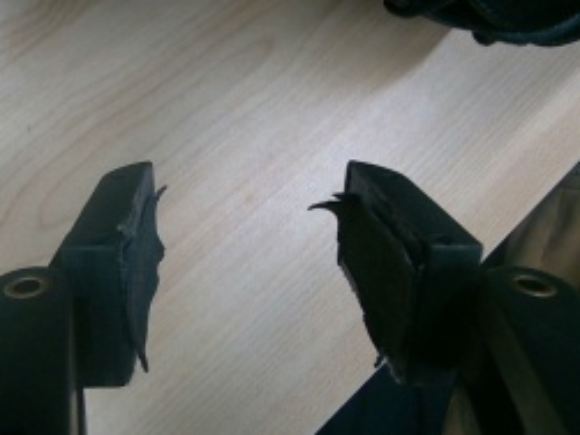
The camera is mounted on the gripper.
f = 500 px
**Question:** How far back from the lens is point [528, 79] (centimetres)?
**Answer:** 22.5 centimetres.

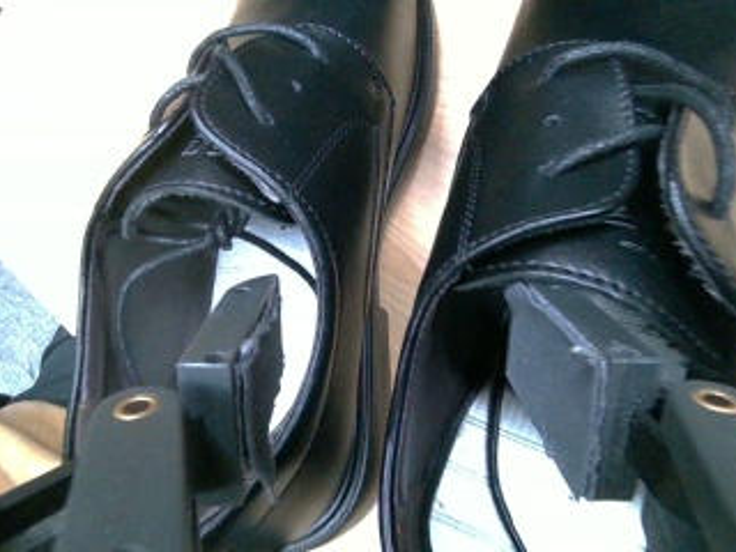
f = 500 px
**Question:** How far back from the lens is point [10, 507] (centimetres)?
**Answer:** 6.3 centimetres.

